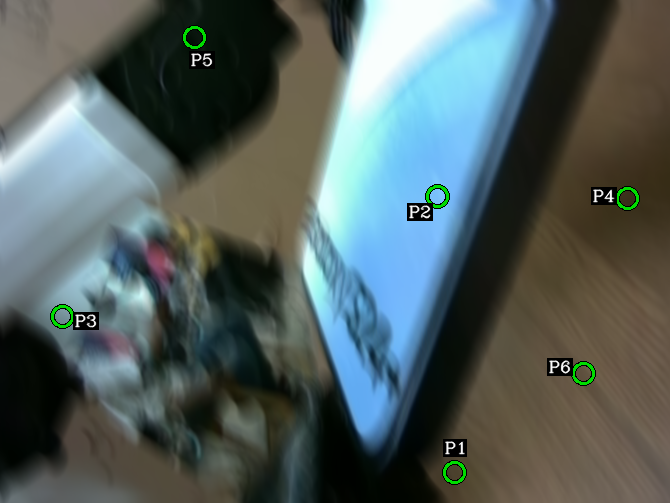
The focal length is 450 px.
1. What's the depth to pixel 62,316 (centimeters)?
312.0 cm
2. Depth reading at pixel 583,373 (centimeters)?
31.7 cm
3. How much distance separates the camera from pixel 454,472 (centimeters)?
40.1 cm
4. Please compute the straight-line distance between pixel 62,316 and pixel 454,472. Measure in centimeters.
334.7 cm
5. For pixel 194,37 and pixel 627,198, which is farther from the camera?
Pixel 627,198
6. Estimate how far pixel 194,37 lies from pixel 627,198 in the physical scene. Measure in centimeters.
31.7 cm
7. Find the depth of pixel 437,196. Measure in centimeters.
5.1 cm
